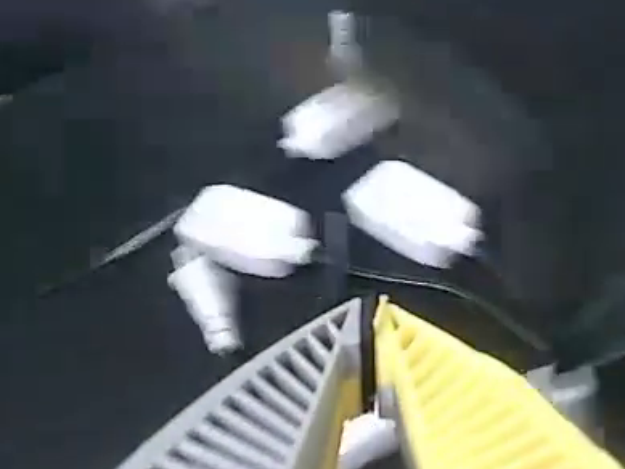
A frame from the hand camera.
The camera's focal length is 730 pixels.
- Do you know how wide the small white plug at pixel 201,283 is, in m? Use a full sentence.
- A gripper closing on the small white plug at pixel 201,283 needs an opening of about 0.022 m.
